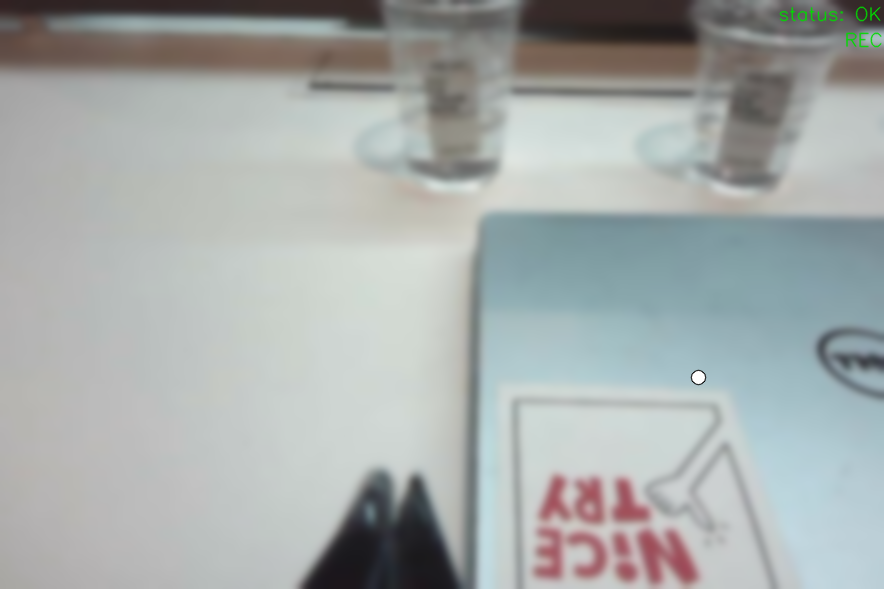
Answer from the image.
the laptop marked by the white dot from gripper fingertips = 21 cm
